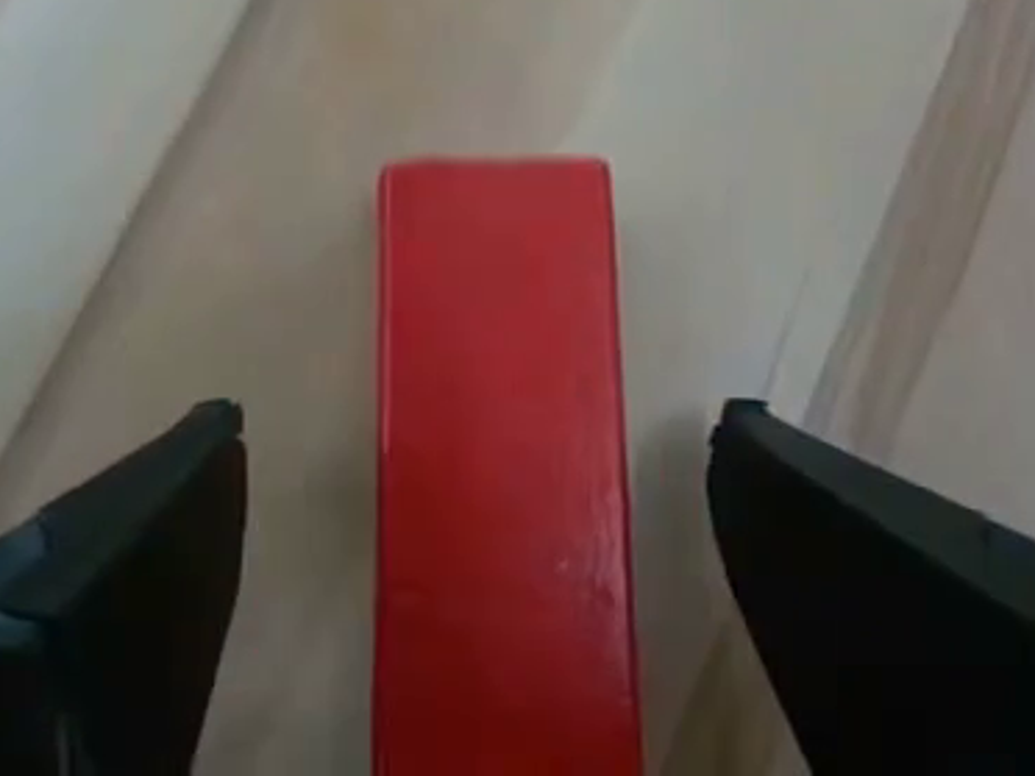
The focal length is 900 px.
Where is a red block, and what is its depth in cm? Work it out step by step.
Location: (507, 666)
Edges: (379, 467), (624, 467)
Apparent span = 624 - 379 = 245 px
True span: about 2.7 cm
Distance from the camera = focal length * true span / apparent span = 900 * 2.7 / 245 = 9.9 cm
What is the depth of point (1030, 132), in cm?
12.7
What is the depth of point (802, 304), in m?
0.122
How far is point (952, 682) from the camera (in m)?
0.065
